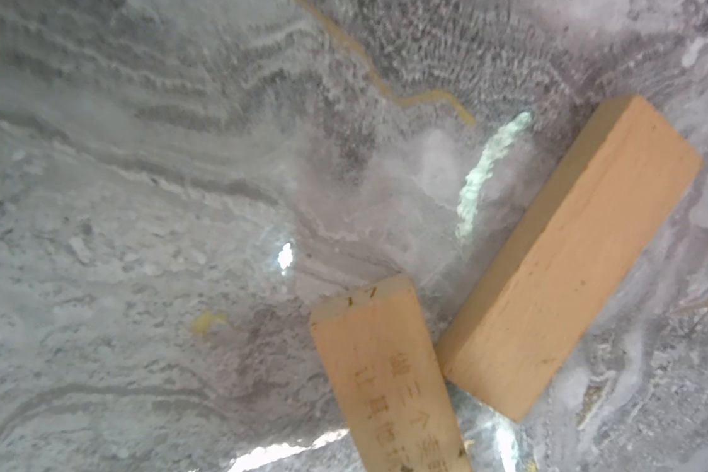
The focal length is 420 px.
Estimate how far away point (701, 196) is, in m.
0.118
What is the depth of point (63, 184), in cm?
9.1
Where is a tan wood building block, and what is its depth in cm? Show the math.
Position in the image: (370, 328)
Edge pixels: (359, 452), (454, 417)
Size in pixels = sqrt((454 - 359)^2 + (452 - 417)^2) = 101 px
Real size ≈ 2.4 cm
Distance = focal length * real size / size in pixels = 420 * 2.4 / 101 = 10.0 cm
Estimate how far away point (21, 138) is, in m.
0.088
